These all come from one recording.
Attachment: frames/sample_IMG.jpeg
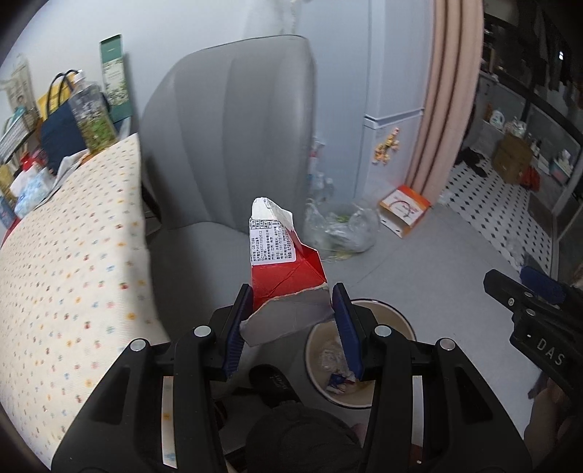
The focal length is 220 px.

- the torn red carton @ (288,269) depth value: 135 mm
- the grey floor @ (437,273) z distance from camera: 919 mm
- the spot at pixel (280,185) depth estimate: 341 mm
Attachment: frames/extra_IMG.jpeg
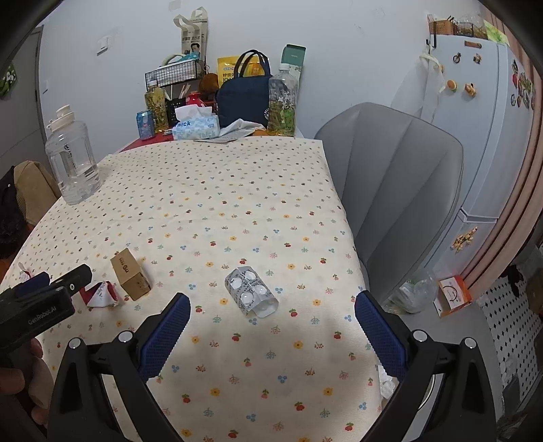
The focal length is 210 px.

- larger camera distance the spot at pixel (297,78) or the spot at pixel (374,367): The spot at pixel (297,78)
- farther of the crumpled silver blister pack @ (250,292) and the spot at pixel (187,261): The spot at pixel (187,261)
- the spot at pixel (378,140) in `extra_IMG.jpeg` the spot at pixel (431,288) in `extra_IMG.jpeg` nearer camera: The spot at pixel (378,140) in `extra_IMG.jpeg`
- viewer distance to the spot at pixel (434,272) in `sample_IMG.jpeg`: 926 mm
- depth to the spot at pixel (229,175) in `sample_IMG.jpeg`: 486 mm
